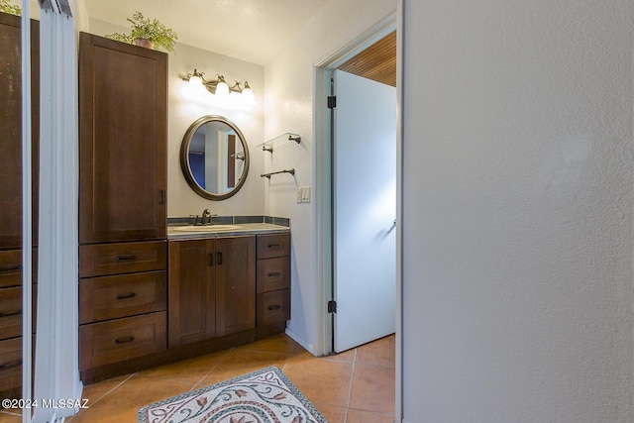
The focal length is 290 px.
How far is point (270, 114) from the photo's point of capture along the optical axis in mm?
2705

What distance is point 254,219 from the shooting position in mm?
2828

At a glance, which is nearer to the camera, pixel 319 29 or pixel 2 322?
pixel 2 322

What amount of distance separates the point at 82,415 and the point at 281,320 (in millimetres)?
1272

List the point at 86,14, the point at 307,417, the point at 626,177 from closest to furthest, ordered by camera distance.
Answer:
the point at 626,177
the point at 307,417
the point at 86,14

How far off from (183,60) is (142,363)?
232 centimetres

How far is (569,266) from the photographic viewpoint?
0.86m

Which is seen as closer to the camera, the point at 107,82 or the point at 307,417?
the point at 307,417

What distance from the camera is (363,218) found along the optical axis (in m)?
2.22

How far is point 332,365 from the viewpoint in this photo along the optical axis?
6.47 ft

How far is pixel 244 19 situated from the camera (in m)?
2.11

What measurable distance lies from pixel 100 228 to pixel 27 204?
526 millimetres

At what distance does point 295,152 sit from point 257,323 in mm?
1373

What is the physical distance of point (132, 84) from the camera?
179 cm

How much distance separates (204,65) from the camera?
2547mm

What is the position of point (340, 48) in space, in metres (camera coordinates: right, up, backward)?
(0.15, 1.02, -1.82)

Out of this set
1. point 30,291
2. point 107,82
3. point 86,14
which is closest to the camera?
point 30,291

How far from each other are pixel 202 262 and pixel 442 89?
176 centimetres

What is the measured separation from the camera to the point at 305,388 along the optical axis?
1.70 m

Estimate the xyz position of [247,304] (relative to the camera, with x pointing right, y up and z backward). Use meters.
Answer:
(-0.53, -0.70, -2.20)

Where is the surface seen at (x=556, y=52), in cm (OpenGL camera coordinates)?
(73, 48, -88)

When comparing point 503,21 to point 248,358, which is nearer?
point 503,21

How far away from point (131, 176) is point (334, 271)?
57.6 inches
